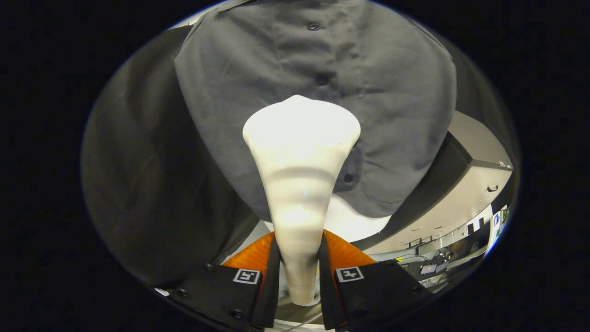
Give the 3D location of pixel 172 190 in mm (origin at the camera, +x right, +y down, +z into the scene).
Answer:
(-747, 122, 647)

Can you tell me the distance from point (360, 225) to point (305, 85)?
15.19 inches

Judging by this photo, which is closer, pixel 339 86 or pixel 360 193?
pixel 339 86

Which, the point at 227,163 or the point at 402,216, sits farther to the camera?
the point at 402,216

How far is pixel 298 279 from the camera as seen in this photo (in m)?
0.10

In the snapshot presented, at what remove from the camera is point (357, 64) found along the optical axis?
0.431ft

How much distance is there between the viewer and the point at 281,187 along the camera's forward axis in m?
0.11

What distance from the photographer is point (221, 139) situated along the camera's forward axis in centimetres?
22.8

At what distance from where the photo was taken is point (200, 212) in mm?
890

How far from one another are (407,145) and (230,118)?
28.7 centimetres

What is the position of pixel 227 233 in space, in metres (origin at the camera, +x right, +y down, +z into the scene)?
(-0.668, 0.646, 1.176)

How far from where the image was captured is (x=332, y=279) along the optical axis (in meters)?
0.06

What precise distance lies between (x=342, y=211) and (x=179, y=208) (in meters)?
0.94

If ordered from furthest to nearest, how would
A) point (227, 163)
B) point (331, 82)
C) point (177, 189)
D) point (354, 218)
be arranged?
point (177, 189) > point (354, 218) > point (227, 163) > point (331, 82)

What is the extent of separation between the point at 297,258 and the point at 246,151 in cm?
20.6

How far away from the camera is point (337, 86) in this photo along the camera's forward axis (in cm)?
15.7

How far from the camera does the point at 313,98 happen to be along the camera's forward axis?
0.17 m

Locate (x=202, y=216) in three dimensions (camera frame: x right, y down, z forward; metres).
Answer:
(-0.715, 0.380, 0.906)

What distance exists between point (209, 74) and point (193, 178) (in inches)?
35.71

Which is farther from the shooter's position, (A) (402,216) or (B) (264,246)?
(A) (402,216)

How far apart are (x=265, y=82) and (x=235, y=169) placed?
190 mm

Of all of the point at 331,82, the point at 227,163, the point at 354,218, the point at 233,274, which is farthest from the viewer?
the point at 354,218

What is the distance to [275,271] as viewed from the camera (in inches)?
3.03
